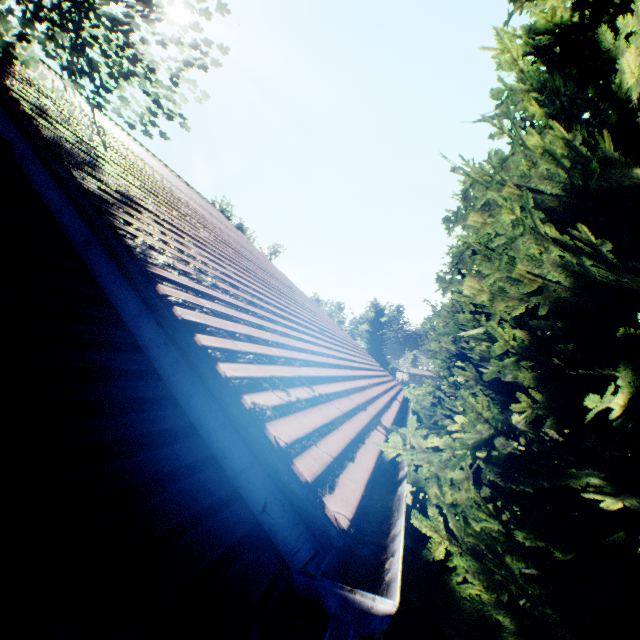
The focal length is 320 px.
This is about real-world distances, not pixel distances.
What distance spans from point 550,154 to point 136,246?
2.87 m

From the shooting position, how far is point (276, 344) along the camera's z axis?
2562 mm

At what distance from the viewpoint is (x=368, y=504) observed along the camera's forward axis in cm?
199

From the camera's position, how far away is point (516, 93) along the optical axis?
2701 mm

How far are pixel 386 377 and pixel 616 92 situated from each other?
746cm

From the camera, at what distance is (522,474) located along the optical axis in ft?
7.47

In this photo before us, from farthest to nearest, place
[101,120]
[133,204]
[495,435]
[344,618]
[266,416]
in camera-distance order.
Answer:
[101,120]
[133,204]
[495,435]
[266,416]
[344,618]

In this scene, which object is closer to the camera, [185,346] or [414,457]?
[185,346]

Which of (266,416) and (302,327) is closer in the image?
(266,416)

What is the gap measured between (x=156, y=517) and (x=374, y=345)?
53759mm

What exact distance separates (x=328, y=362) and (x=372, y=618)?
8.96ft

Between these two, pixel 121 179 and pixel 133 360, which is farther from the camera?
pixel 121 179

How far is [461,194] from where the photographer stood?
11.1ft

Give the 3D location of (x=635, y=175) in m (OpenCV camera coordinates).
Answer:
(1.99, -0.91, 2.02)

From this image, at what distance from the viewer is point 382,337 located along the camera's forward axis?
53.9 m

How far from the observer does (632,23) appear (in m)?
2.05

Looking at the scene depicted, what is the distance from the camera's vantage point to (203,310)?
188 cm

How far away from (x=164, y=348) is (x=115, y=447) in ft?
2.10

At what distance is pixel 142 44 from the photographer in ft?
10.6

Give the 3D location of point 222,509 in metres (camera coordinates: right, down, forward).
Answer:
(-0.40, 0.77, 1.30)

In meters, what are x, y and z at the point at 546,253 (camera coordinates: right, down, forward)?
(1.65, -0.48, 2.33)

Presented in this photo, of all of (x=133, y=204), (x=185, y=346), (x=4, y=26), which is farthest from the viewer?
(x=4, y=26)

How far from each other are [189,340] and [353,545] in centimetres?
125
